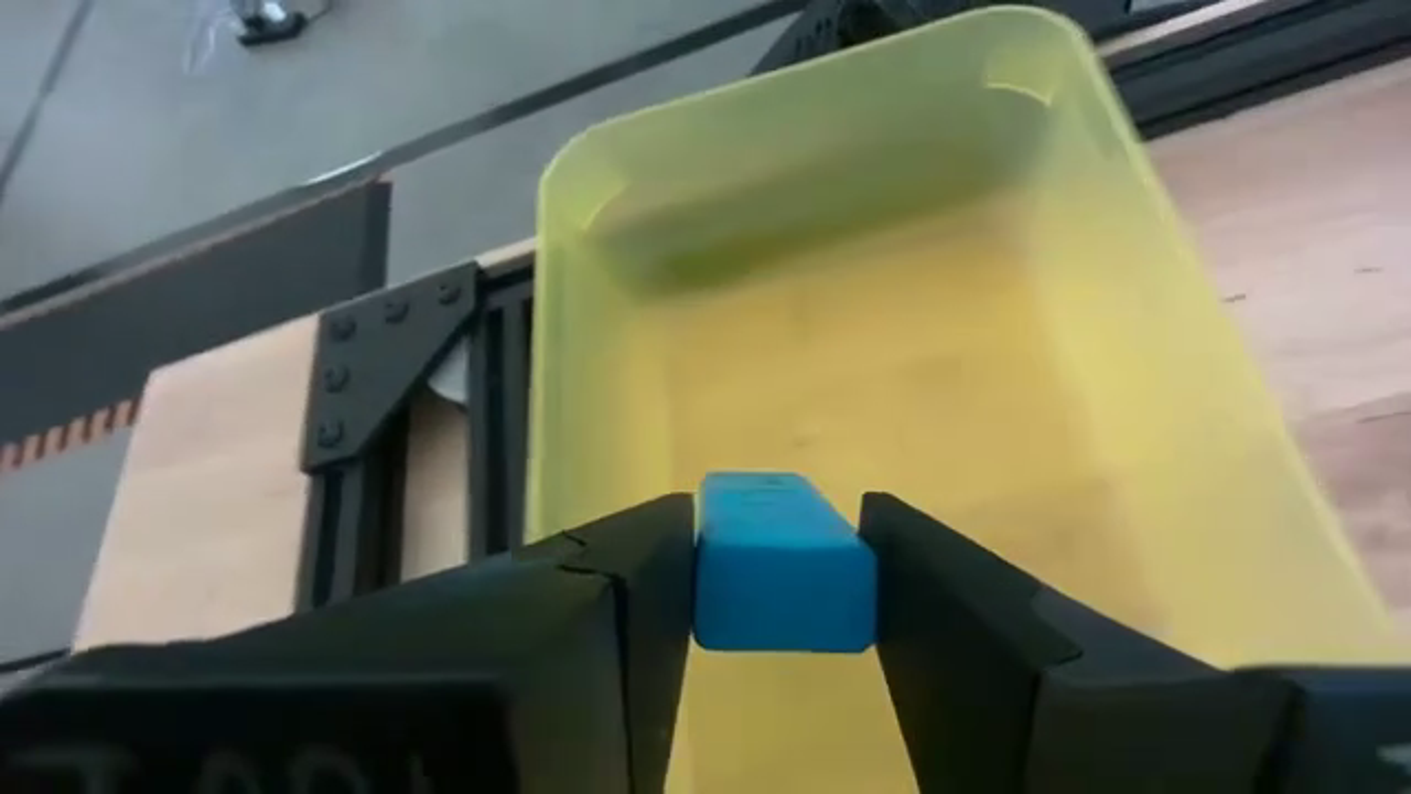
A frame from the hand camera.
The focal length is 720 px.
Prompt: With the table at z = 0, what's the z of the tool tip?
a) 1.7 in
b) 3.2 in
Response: b)

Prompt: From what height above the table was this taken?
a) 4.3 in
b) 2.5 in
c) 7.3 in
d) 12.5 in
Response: c)

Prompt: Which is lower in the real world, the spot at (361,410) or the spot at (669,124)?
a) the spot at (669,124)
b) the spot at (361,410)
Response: b)

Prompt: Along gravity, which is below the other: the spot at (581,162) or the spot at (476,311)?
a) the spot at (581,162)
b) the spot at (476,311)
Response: b)

